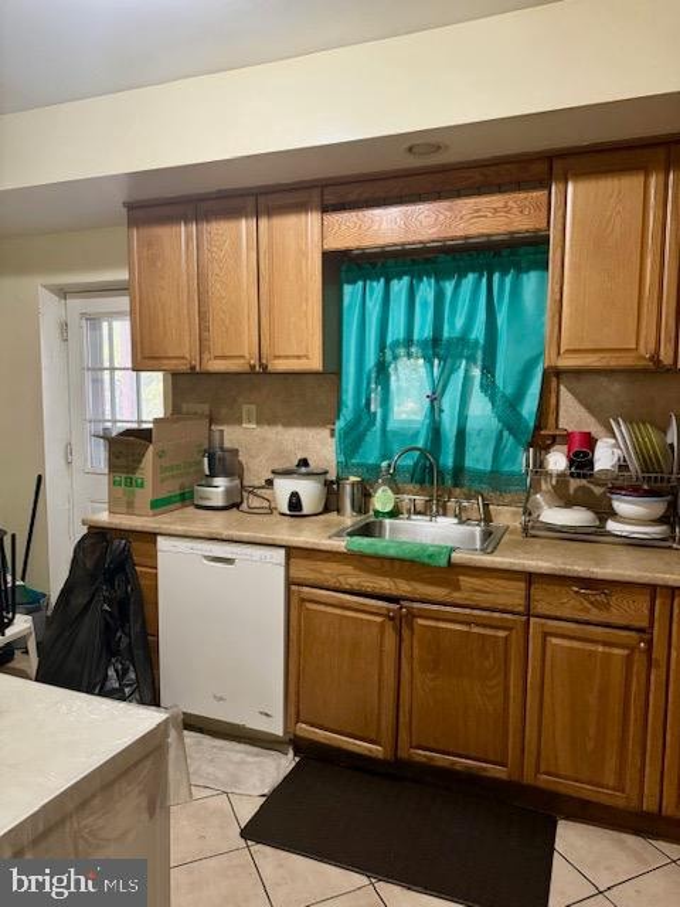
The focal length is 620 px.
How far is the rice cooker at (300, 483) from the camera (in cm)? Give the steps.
Opposite edges: (301, 457), (301, 516)
Physical size ≈ 25.6 cm
Apparent size = 516 - 457 = 59 px
Distance = focal length × physical size / apparent size = 620 × 25.6 / 59 = 269.0 cm
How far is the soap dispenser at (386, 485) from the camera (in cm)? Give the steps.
Opposite edges: (385, 461), (385, 517)
Physical size ≈ 23.9 cm
Apparent size = 517 - 461 = 56 px
Distance = focal length × physical size / apparent size = 620 × 23.9 / 56 = 264.6 cm
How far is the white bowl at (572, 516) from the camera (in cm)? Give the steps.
Opposite edges: (538, 518), (598, 518)
Physical size ≈ 22.1 cm
Apparent size = 598 - 538 = 60 px
Distance = focal length × physical size / apparent size = 620 × 22.1 / 60 = 228.4 cm
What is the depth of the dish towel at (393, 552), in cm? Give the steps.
Opposite edges: (344, 544), (451, 557)
Physical size ≈ 37.1 cm
Apparent size = √((451 - 344)² + (557 - 544)²) = 108 px
Distance = focal length × physical size / apparent size = 620 × 37.1 / 108 = 213.0 cm
